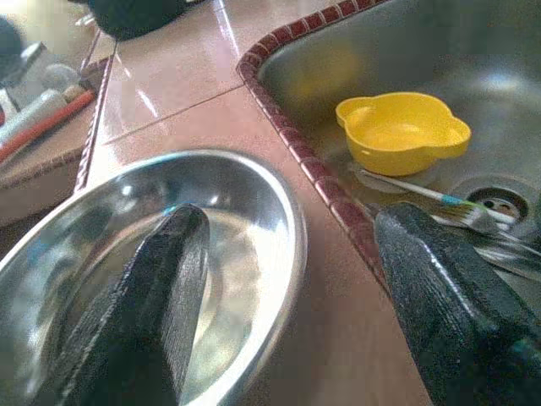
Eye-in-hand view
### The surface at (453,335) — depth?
approx. 6.3 centimetres

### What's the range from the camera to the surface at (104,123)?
approx. 33.3 centimetres

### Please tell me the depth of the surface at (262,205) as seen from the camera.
approx. 16.1 centimetres

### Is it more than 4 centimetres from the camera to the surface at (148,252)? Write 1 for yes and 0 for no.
1

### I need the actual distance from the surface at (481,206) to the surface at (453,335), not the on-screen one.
approx. 31.3 centimetres

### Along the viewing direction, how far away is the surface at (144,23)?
approx. 52.1 centimetres

